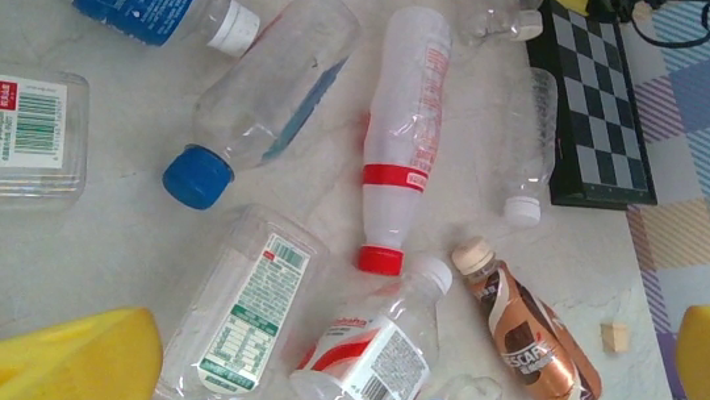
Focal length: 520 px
1. If the arm is centered on the red-capped bottle at (405, 132) and needs to be centered on the brown coffee bottle at (533, 342), does it move left or right in the camera view?
right
2. Suppose a caption reads 'the brown coffee bottle at (533, 342) appears on the right side of the red-capped bottle at (405, 132)'. Is the caption in error?
no
